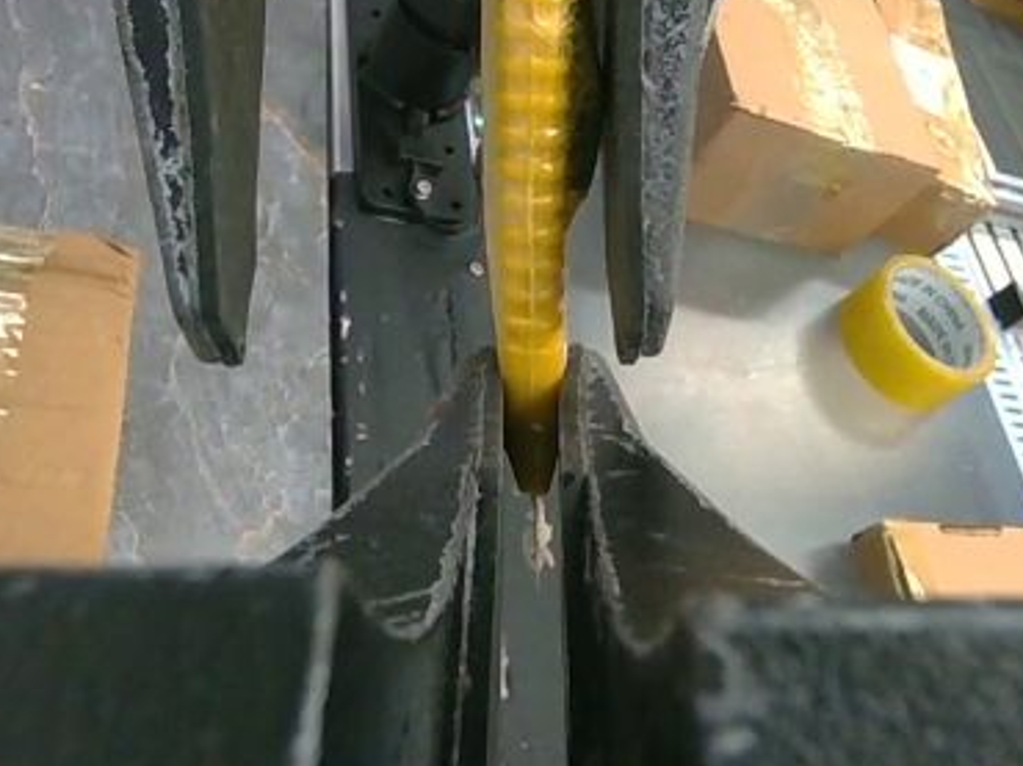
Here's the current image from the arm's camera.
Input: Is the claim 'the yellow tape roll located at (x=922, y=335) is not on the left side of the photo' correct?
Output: yes
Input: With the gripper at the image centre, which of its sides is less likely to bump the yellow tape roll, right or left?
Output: left
